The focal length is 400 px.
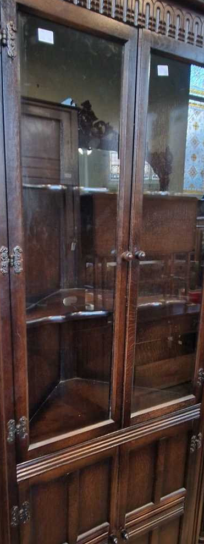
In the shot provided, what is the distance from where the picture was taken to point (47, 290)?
106cm

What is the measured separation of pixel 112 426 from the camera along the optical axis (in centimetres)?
107

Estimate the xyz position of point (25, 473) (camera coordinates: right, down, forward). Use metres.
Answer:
(-0.19, 0.49, 0.93)

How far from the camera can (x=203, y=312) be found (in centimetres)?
118

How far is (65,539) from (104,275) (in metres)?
0.75

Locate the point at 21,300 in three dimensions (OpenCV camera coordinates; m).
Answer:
(-0.18, 0.06, 0.87)

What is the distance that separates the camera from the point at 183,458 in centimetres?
128

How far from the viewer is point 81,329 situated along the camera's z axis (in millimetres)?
1166

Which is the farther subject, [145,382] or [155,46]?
[145,382]

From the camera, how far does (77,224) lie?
1114 millimetres

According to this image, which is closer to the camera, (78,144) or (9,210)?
(9,210)

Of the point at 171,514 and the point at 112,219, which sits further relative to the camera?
the point at 171,514

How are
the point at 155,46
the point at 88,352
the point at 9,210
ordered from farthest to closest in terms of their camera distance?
the point at 88,352
the point at 155,46
the point at 9,210

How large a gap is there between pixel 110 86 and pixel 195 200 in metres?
0.39

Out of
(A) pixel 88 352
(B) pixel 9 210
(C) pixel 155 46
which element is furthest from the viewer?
(A) pixel 88 352

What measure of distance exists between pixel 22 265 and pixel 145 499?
876mm

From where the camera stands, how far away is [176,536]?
52.1 inches

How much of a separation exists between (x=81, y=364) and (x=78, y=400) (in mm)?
123

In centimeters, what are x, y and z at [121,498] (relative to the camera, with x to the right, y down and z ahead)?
(6, 68, 113)

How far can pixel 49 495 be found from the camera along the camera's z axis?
100cm

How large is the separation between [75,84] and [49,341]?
0.69 m

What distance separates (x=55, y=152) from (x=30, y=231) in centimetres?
26

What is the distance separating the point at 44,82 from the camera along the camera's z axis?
983 mm
